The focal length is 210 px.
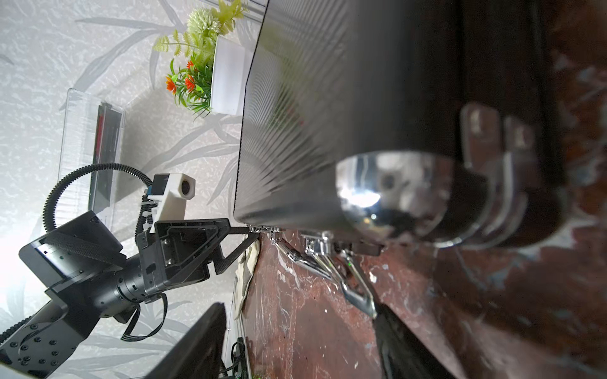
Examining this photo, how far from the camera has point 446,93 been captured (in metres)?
0.04

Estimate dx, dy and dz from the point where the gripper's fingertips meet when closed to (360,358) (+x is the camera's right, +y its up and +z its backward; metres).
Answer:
(0.039, -0.046, -0.036)

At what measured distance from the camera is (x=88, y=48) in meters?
0.49

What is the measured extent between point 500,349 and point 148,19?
0.76 m

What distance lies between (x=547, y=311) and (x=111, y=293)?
14.34 inches

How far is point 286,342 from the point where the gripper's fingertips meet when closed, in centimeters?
18.4

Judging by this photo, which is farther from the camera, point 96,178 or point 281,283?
point 96,178

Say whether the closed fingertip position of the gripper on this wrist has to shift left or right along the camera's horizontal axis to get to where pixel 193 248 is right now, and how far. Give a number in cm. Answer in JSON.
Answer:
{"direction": "left", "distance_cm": 12.0}

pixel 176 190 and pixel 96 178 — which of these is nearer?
pixel 176 190

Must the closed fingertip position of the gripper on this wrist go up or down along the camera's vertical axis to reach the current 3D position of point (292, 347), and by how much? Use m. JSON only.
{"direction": "down", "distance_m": 0.105}

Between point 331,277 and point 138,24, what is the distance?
2.276ft

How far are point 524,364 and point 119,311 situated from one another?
0.37m

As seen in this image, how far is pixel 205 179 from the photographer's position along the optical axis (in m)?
0.61

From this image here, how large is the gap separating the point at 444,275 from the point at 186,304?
0.74 metres

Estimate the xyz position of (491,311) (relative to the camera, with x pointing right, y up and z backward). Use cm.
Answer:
(6.8, -3.9, -7.5)

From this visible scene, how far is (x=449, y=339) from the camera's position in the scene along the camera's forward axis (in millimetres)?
86

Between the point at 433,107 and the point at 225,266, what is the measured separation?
321 mm

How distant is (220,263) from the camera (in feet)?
1.01

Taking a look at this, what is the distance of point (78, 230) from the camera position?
24.3 cm

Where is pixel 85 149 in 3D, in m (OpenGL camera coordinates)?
(-0.419, 0.077, -0.422)

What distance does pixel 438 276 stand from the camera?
3.65 inches

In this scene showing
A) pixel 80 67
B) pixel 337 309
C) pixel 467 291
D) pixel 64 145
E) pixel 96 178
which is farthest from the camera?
pixel 80 67

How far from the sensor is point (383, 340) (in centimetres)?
8.3

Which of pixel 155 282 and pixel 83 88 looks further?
pixel 83 88

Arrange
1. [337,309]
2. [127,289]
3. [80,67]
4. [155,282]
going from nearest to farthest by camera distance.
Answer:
[337,309] < [155,282] < [127,289] < [80,67]

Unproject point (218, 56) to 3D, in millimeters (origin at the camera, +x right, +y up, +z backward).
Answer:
(-131, 211, -359)

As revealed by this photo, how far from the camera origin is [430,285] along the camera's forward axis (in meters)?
0.10
